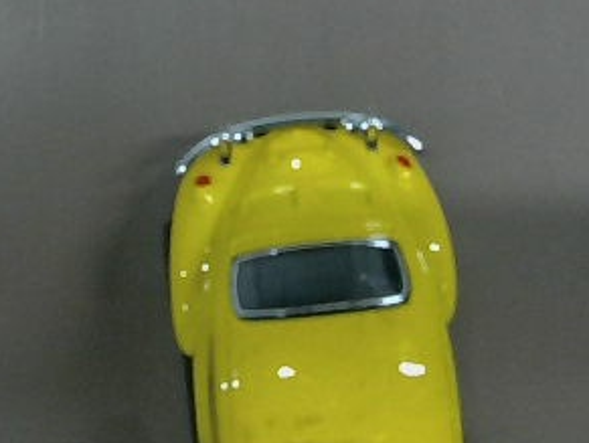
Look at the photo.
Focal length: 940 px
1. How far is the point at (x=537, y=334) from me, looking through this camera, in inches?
Roughly 7.0 inches
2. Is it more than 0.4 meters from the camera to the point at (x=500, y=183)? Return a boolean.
False
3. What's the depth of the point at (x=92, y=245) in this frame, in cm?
Roughly 16.9 centimeters
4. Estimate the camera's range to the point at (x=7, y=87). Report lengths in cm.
Roughly 16.3 centimeters
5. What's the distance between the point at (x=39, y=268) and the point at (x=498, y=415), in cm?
Roughly 8.9 centimeters
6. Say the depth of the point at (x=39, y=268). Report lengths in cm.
Roughly 16.9 centimeters
